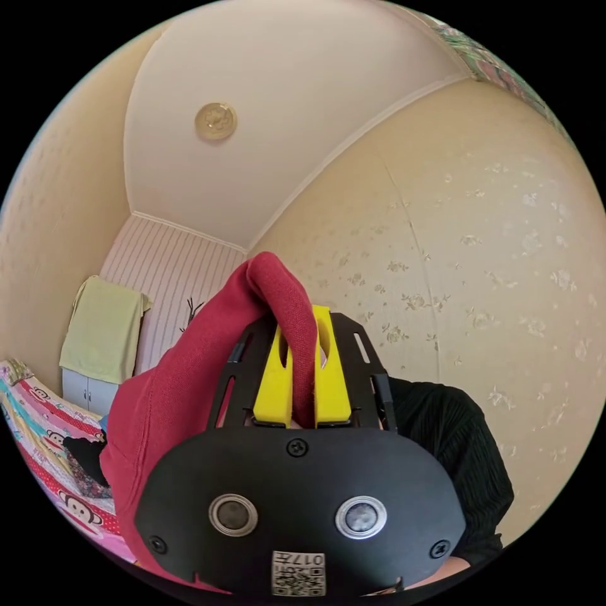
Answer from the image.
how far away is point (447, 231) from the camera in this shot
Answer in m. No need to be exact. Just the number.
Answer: 0.56
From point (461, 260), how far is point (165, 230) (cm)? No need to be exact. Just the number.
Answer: 348
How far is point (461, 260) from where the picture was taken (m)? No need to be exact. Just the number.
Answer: 0.51
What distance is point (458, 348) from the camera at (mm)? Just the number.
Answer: 482
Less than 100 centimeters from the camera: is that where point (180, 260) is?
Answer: no
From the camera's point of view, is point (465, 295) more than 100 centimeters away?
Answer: no
